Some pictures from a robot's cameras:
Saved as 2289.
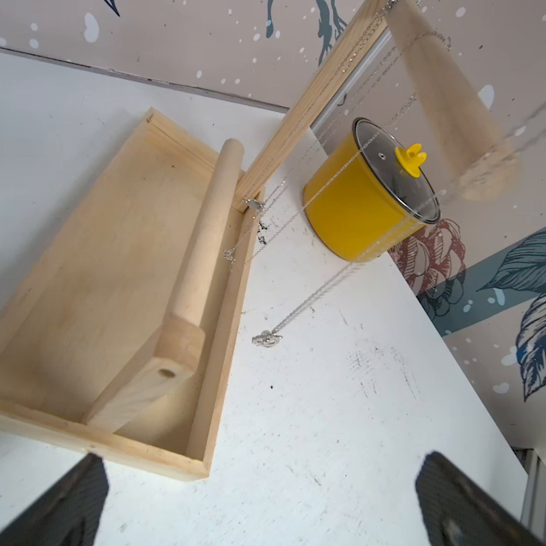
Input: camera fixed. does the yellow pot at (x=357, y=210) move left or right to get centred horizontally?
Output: Left
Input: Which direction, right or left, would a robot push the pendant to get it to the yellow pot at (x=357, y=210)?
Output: Right
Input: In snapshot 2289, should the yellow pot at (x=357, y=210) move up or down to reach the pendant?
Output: Down
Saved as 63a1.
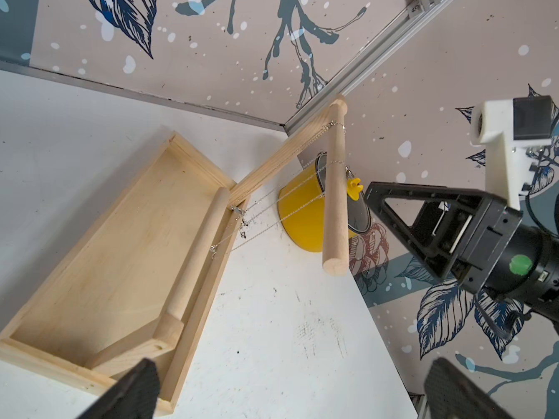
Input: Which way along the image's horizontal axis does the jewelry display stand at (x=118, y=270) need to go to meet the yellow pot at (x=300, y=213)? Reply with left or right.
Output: Right
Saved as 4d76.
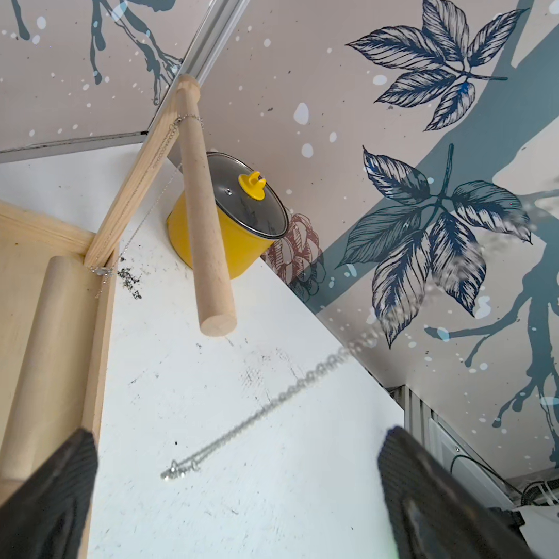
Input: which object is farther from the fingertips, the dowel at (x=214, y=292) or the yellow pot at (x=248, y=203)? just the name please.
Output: The yellow pot
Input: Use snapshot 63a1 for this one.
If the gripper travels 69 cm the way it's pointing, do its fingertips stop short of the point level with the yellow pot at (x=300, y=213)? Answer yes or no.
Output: No
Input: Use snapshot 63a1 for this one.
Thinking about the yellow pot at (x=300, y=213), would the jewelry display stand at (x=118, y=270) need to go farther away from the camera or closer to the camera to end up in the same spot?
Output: Farther
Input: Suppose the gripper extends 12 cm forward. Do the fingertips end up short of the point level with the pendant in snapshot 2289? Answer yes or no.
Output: Yes
